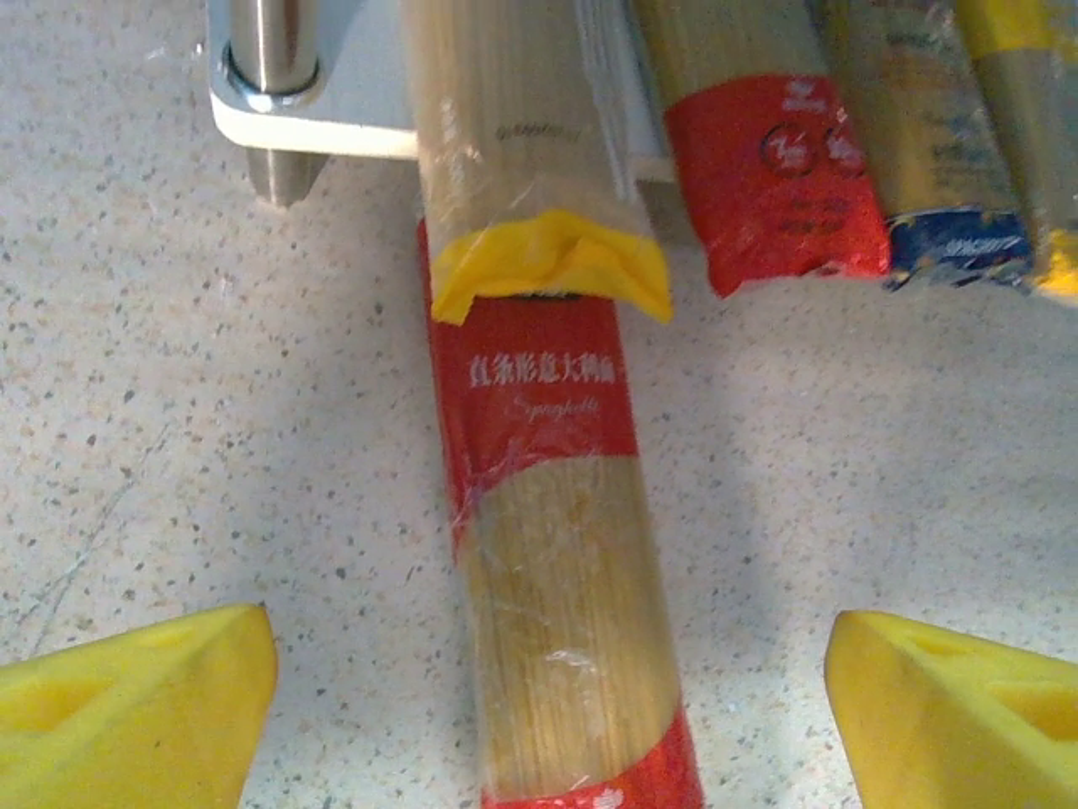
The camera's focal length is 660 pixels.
If the goal is to get the red pack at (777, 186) nearer the photo's vertical midline, should I tap its left or right side?
[1] left
[2] right
Answer: 2
If only the left half of the picture were kept, would the red pack be cropped out?
[1] yes
[2] no
Answer: 1
